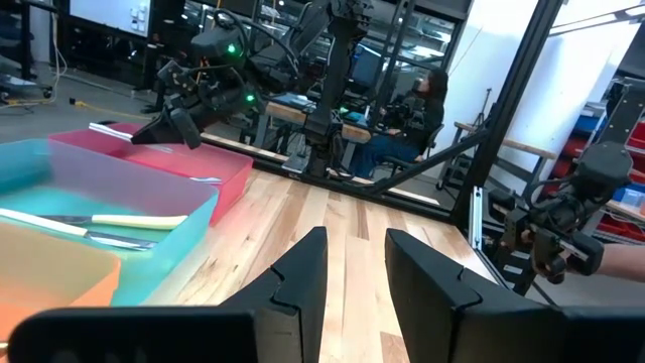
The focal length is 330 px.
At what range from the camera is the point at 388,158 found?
225.2 cm

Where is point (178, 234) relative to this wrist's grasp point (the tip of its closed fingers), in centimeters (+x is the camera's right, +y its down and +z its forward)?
(-16.3, 3.3, 22.8)

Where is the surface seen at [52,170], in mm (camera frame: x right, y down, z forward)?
(-374, -19, 442)

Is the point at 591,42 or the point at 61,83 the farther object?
the point at 61,83

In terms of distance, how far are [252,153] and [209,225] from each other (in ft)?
1.295

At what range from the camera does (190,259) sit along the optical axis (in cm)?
38.7

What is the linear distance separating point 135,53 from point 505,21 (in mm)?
4712

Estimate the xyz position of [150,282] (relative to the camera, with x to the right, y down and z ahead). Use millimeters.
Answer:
(-169, 95, 313)

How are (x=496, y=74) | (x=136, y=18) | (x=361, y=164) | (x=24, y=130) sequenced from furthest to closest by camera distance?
(x=496, y=74) > (x=136, y=18) > (x=24, y=130) > (x=361, y=164)

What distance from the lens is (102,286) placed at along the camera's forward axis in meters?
0.237

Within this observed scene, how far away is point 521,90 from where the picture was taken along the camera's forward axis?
0.680m

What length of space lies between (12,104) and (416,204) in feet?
12.729

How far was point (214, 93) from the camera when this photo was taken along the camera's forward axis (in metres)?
0.500

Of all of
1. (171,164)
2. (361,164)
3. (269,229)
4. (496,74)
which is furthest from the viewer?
(496,74)

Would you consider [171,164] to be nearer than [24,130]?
Yes

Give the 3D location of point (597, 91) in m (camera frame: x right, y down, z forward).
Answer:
(2.898, -0.997, 3.451)

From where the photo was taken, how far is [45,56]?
148.70 inches

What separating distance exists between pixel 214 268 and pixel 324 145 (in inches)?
17.19

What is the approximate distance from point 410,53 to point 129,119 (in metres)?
3.510

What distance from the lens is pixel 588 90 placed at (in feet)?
10.936

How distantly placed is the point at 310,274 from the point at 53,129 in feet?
11.621

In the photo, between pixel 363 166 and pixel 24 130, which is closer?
pixel 363 166

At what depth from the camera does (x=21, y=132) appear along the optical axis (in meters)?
2.489

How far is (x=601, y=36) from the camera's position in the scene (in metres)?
3.232

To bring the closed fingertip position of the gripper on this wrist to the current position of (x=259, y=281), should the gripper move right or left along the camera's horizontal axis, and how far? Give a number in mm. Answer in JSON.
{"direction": "left", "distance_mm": 24}

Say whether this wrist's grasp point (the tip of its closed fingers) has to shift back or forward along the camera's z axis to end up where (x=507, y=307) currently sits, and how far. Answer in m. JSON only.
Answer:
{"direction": "back", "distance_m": 0.052}

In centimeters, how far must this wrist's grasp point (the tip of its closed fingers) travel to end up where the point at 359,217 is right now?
55.9
